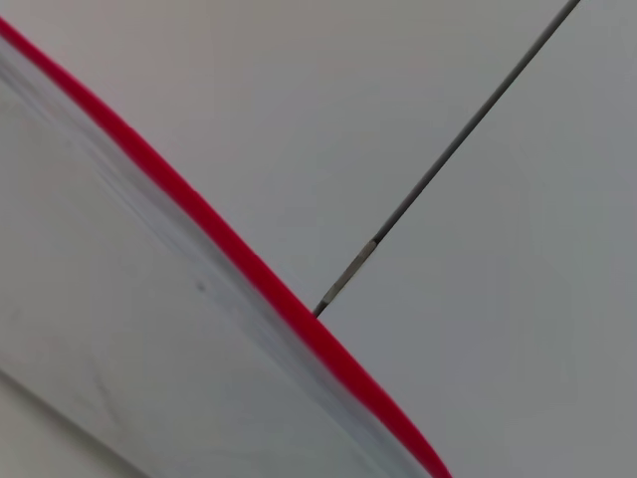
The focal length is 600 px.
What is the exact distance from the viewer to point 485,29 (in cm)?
26.8

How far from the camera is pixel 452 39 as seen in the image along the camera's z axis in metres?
0.275

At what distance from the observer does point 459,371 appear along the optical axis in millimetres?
284

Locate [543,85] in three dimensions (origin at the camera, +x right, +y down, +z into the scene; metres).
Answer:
(0.094, -0.067, 0.261)

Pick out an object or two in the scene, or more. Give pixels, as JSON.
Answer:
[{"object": "zipper", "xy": [228, 249]}]

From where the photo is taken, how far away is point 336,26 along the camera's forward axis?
295 millimetres

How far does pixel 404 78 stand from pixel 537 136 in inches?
2.63

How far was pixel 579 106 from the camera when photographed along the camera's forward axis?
0.843ft

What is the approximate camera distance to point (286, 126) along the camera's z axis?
0.307 m

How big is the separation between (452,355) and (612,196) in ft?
0.325

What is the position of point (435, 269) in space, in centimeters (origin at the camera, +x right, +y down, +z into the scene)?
(5.2, 1.4, 28.5)

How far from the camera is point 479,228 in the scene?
0.277m

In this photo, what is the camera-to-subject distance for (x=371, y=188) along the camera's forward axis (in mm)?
295

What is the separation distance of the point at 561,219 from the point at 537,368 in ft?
0.222

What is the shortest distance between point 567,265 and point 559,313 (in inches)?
0.85
